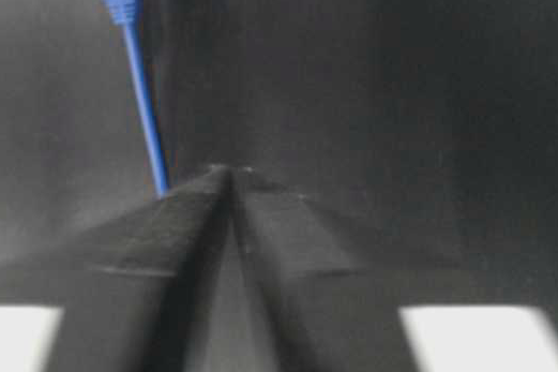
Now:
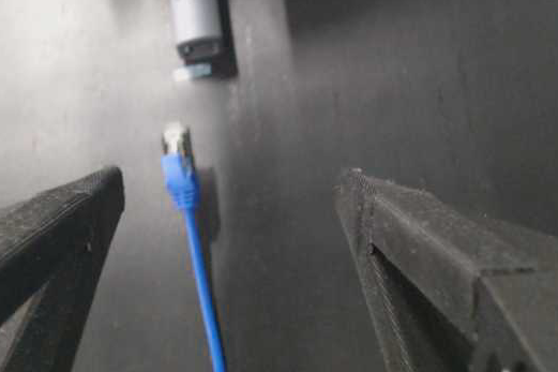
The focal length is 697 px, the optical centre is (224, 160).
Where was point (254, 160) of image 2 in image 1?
out of view
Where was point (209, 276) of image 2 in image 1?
[151, 89]
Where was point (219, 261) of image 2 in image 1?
[160, 73]
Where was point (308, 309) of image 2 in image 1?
[249, 125]
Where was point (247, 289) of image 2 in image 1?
[189, 104]
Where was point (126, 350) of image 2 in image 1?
[69, 160]
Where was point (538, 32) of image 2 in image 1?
out of view
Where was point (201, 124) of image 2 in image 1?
out of view
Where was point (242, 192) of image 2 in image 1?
[186, 0]
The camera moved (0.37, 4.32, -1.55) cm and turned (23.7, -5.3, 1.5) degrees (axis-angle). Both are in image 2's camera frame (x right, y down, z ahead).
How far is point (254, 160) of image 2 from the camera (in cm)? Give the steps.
In image 1: out of view, so can't triangulate
Estimated depth ~ 32.3 cm
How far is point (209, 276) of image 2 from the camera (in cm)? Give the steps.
In image 1: (151, 89)
Lens distortion: small
With the camera's turn undone = (151, 89) rotated by (-23.7, 5.3, -1.5) degrees = (217, 386)
Shift in y = 386 - 276 = 110 px
Pixels from centre = 386 - 160 = 226 px
Depth = (focal length * move down - pixels from centre * move ahead) / shift = (697 * 4.32 - 226 * (-1.55)) / 110 = (3011.04 - (-350.3)) / 110 = 3361.34 / 110 = 30.6 cm
